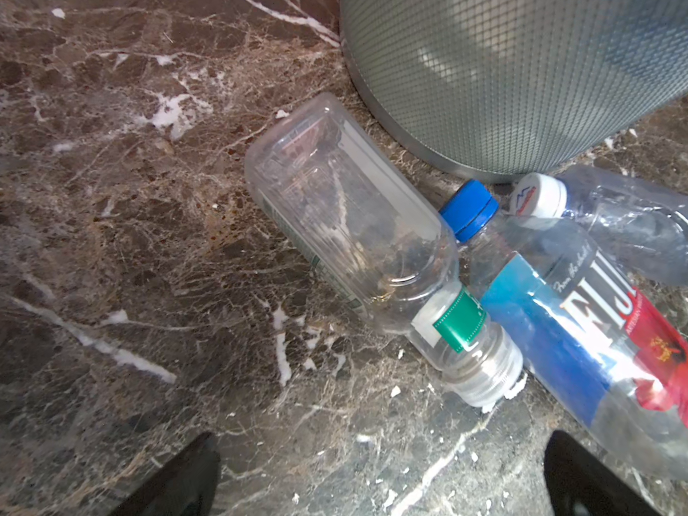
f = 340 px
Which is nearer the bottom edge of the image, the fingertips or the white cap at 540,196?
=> The fingertips are closer to the bottom edge than the white cap at 540,196.
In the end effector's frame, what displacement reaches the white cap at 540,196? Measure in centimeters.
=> 9.8cm right, 2.9cm up and 13.1cm forward from the fingertips.
